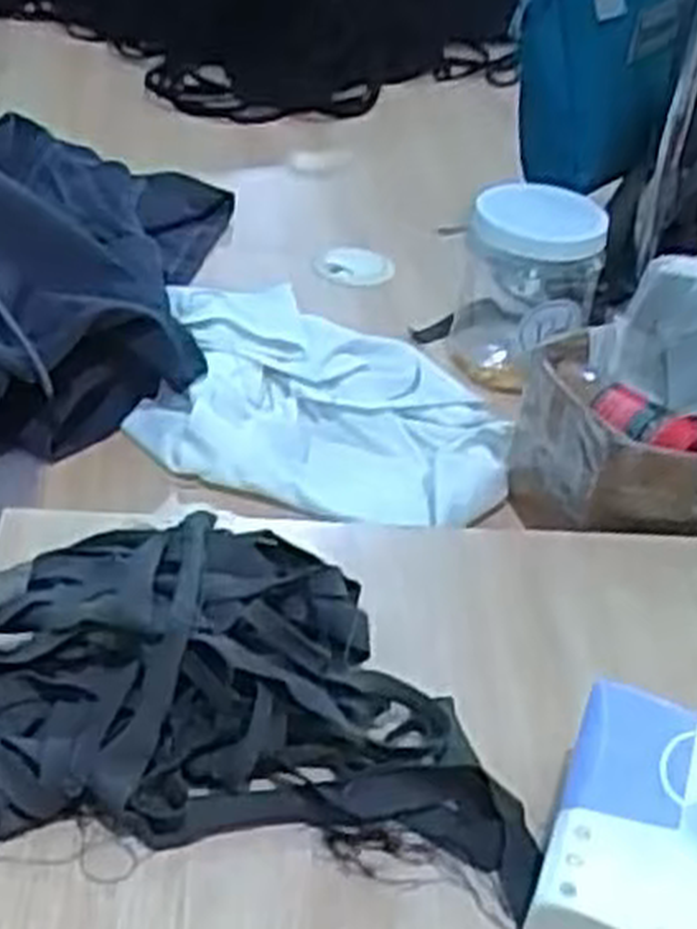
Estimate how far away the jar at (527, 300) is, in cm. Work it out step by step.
Endpoints: (546, 185), (507, 392)
True size ≈ 14.8 cm
Size in pixels = sqrt((546 - 507)^2 + (392 - 185)^2) = 211 px
Focal length ≈ 1240 px
Distance from the camera = focal length * true size / size in pixels = 1240 * 14.8 / 211 = 87.0 cm
